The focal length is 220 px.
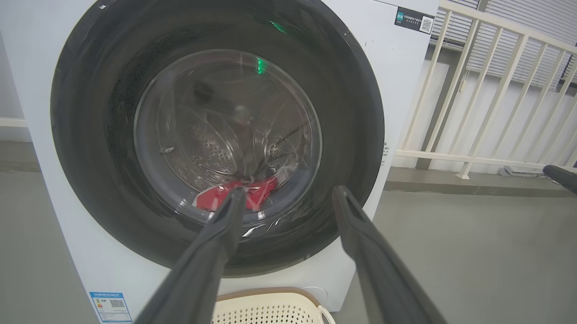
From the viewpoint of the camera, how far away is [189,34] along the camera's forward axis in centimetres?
26.4

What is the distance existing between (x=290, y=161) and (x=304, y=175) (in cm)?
4.2

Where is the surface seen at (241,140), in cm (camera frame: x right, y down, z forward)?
(-9.2, -6.3, 41.8)

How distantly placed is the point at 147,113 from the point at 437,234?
3.956 ft

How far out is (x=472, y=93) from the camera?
1.309m

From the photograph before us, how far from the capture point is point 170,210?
37.7cm

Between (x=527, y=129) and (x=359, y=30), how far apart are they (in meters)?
1.796

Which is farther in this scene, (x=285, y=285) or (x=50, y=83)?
(x=285, y=285)

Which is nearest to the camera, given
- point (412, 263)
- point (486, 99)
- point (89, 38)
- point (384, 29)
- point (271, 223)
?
point (89, 38)

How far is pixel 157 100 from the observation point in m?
0.329

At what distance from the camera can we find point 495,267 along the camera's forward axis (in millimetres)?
833

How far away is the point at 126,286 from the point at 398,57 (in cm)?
66.1

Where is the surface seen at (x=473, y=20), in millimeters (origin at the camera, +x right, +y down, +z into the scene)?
(935, -781, 1048)

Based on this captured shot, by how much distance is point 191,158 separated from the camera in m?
0.420

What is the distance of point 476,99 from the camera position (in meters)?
1.301

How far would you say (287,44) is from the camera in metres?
0.279

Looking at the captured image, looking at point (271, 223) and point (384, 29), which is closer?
point (384, 29)

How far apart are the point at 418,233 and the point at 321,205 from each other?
2.801ft

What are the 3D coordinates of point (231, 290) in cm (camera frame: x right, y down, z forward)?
(-12.8, 26.2, 48.2)

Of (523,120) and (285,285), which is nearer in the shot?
(285,285)

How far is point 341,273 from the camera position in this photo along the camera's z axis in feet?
1.690

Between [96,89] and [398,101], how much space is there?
440mm

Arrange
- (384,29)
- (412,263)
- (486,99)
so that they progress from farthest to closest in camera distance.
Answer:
(486,99) > (412,263) > (384,29)
